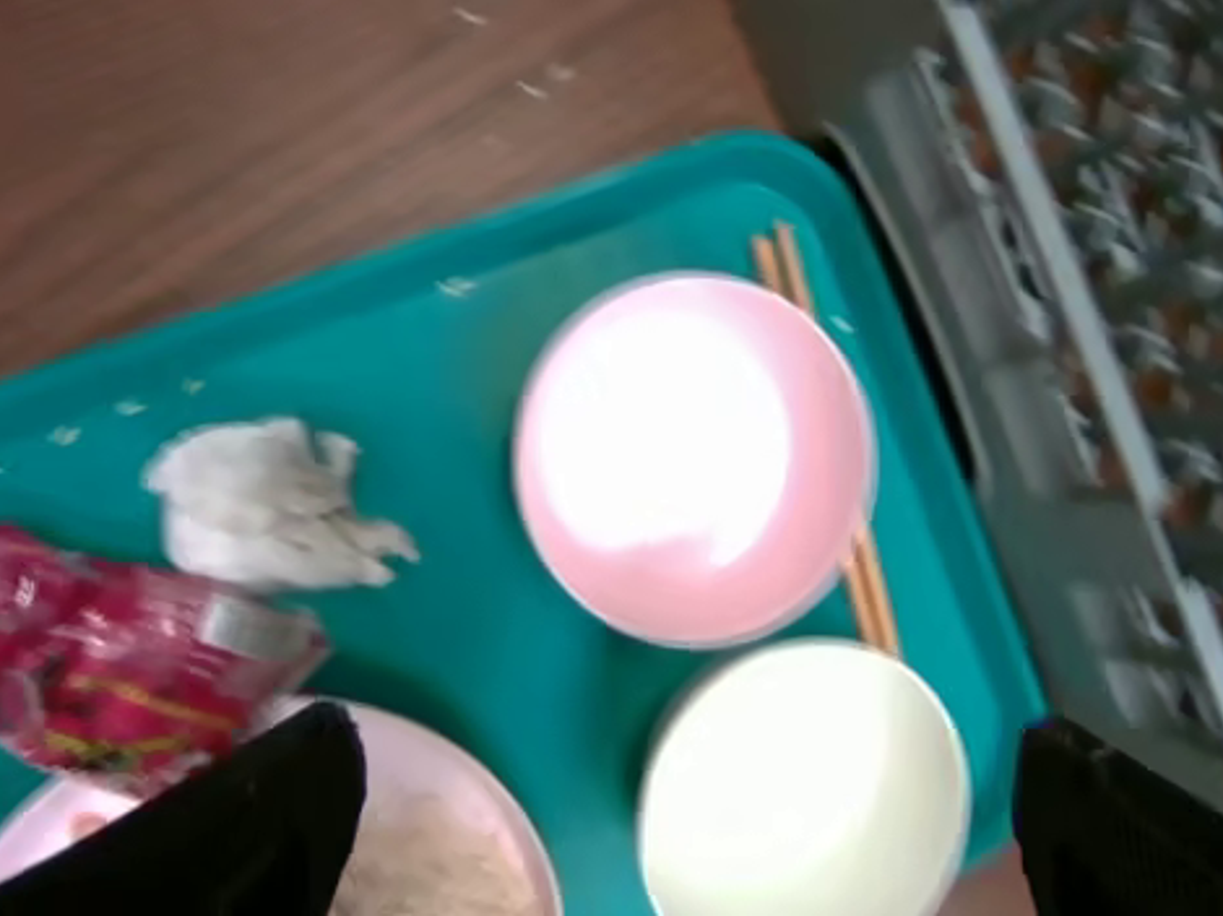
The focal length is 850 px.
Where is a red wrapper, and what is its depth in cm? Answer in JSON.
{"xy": [113, 664], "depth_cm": 25.5}
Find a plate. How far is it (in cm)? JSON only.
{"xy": [420, 763], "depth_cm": 28.9}
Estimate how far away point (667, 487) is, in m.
0.29
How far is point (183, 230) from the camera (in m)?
0.28
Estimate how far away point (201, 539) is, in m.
0.25
